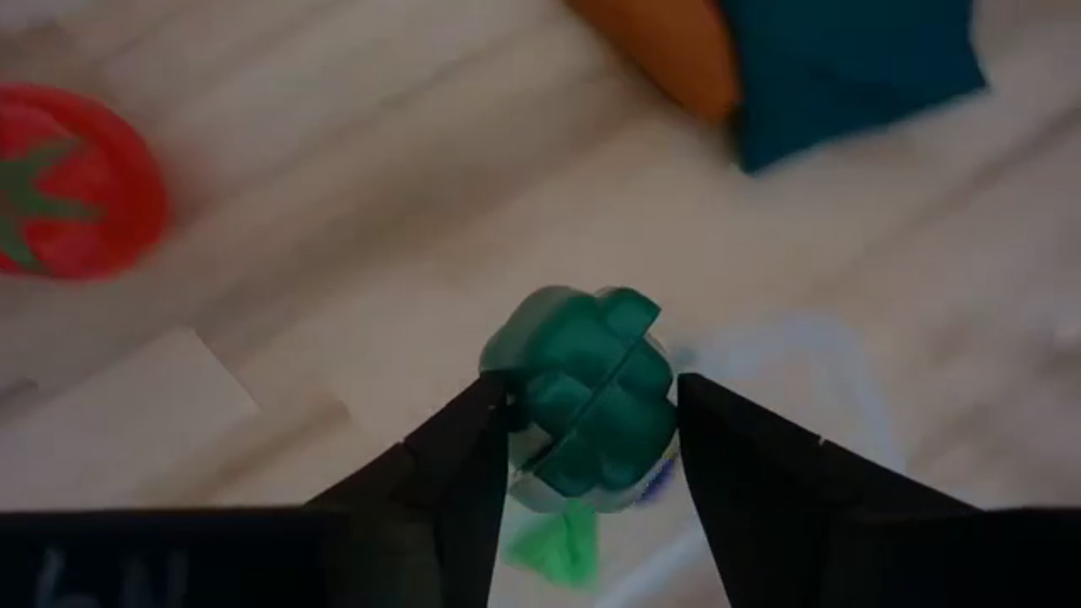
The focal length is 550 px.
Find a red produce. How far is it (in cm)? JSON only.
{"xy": [76, 203], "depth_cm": 13.7}
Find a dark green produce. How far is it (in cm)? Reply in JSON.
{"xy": [583, 397], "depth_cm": 9.5}
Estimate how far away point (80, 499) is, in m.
0.200
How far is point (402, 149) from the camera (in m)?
0.199
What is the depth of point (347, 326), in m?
0.210
